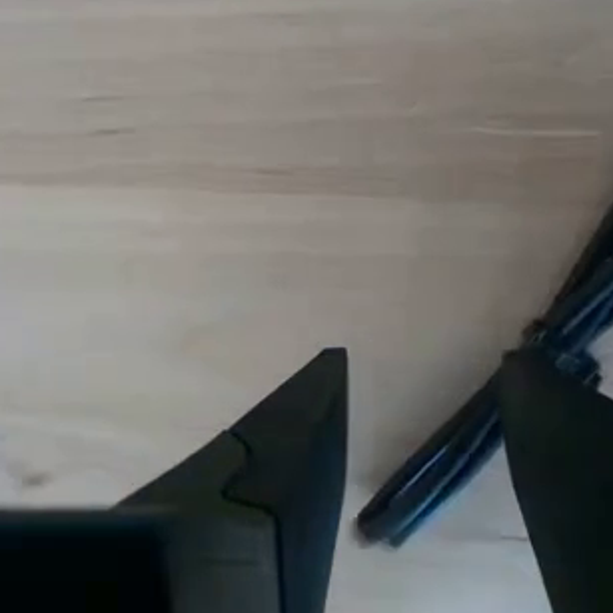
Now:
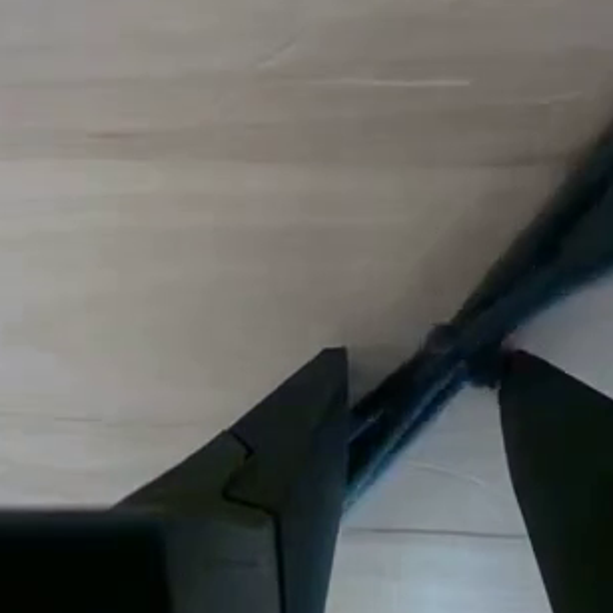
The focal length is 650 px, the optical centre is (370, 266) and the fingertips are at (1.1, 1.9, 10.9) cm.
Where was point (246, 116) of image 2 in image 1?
[387, 158]
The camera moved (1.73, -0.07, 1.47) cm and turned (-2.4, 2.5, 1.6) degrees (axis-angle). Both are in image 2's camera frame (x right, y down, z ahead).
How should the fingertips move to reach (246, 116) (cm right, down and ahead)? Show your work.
In image 1: (387, 158)
Lens distortion: small
With the camera's turn undone = (387, 158) rotated by (2.4, -2.5, -1.6) degrees = (355, 130)
Parallax in x = 355 - 246 = 109 px
Pixels from centre = 355 - 370 = -15 px
Depth = (focal length * move right - pixels from centre * move ahead) / parallax = (650 * 1.73 - (-15) * 1.47) / 109 = (1124.5 - (-22.05)) / 109 = 1146.55 / 109 = 10.5 cm
Right of the camera = (x - centre x) * depth / focal length = (246 - 370) * 10.5 / 650 = -2.0 cm
Down from the camera = (y - centre y) * depth / focal length = (116 - 266) * 10.5 / 650 = -2.4 cm
From the fingertips = (right, down, depth) - fingertips = (-2.0, -2.4, 10.5) - (1.1, 1.9, 10.9) = (-3.1, -4.3, -0.4) cm
Between the fingers? no
